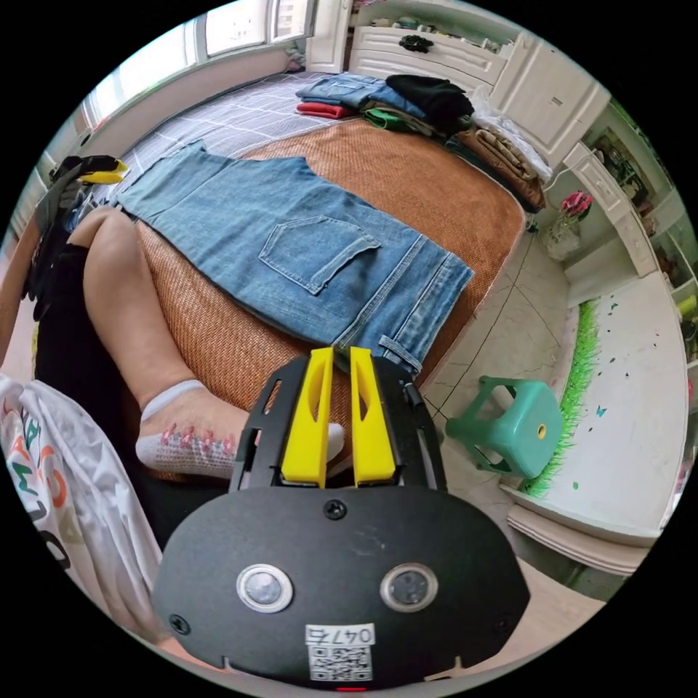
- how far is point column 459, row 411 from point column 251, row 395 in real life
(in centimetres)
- 84.4 centimetres.
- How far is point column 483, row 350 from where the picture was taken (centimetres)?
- 86.8 centimetres.
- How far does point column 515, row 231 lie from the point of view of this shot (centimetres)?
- 39.0 centimetres.
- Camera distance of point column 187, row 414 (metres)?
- 0.173 metres.
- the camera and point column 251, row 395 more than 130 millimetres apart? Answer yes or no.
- Yes.
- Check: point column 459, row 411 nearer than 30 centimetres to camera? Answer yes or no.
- No.
